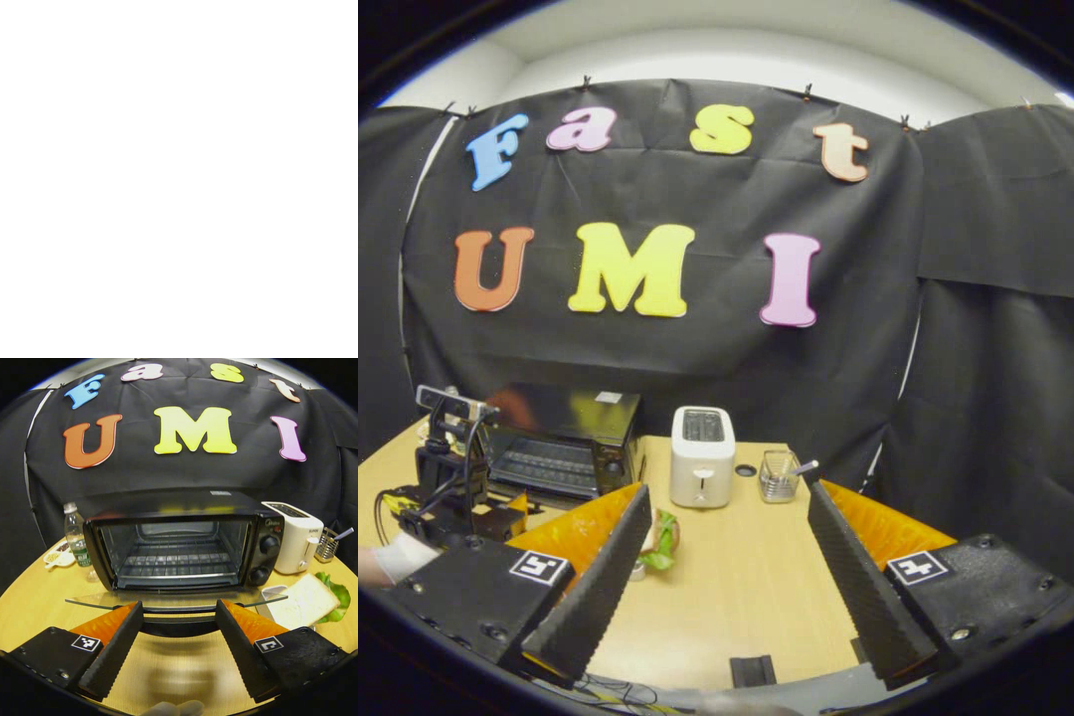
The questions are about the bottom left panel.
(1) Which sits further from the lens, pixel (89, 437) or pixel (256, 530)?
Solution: pixel (89, 437)
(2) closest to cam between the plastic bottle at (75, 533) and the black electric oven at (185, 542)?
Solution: the plastic bottle
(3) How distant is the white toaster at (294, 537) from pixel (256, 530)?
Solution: 135 mm
